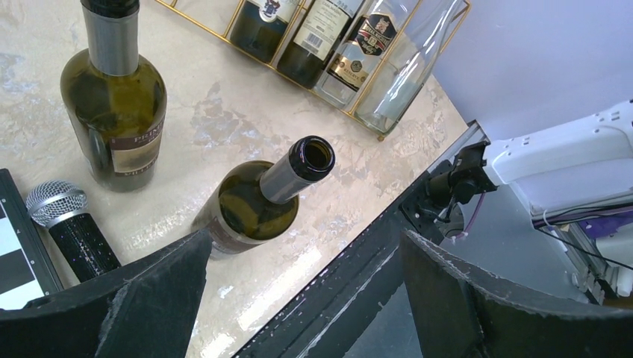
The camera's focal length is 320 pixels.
> Tell me whether the spot at pixel (166, 301) is closer to the camera than the spot at pixel (346, 202).
yep
> How far does the spot at pixel (221, 321) lie from the point of view of this shot? Report lengths in mm. Roughly is fine.
408 mm
> What is the distance between the camera and the spot at pixel (366, 64)? Report lengths in mm. Roughly is fine.
540 mm
> Of the spot at pixel (585, 190) and the spot at pixel (280, 320), which sits deeper in the scene?
the spot at pixel (585, 190)
> How far away from the viewer does the spot at pixel (450, 162) sit? Report lengths in mm. Roughly is fine.
734 mm
> distance the spot at pixel (366, 64) and the spot at pixel (450, 162)
Report lengths in mm. Roughly is fine.
331 mm
